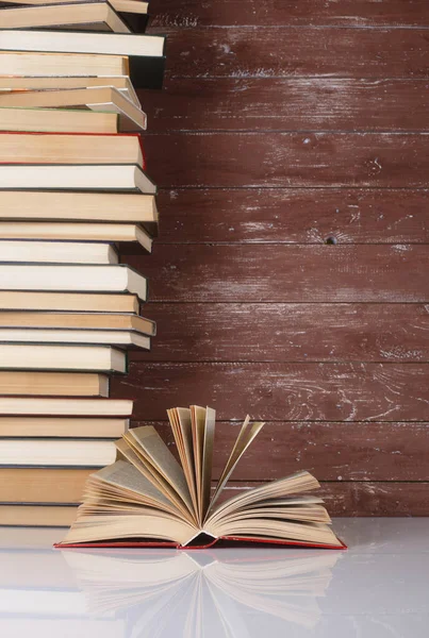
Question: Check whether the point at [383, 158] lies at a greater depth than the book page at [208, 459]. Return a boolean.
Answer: true

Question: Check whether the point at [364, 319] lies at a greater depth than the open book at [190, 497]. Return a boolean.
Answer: true

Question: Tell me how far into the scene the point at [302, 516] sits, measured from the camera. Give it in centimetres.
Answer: ~117.6 centimetres

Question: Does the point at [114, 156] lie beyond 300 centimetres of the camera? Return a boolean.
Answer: false

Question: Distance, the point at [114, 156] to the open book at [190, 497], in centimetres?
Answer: ~38.5 centimetres

